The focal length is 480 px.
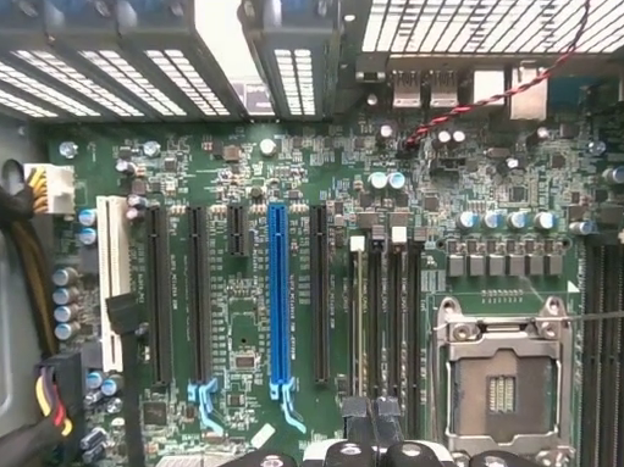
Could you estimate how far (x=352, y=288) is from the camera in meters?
0.25

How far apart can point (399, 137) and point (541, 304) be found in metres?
0.12

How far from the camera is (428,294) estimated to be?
24.9 cm

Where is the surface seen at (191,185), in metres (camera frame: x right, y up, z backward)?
(-0.062, 0.024, -0.253)

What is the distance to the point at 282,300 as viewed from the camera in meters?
0.24

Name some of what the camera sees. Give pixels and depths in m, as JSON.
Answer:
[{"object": "open processor socket", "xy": [501, 390], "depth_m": 0.245}]

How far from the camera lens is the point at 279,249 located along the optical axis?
0.800 ft

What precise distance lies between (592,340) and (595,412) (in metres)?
0.04

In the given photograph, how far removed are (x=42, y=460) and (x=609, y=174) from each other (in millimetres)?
313

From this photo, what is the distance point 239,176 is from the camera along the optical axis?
0.827 feet

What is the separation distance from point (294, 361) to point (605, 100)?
0.21 metres

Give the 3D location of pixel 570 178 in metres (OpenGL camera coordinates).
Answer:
(0.137, 0.029, -0.247)

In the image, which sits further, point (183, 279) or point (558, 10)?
point (183, 279)

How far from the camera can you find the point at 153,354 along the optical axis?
0.24 meters

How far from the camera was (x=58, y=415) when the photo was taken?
0.684 feet

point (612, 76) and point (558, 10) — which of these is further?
point (612, 76)

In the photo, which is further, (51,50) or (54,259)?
(54,259)

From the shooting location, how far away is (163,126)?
0.25 metres
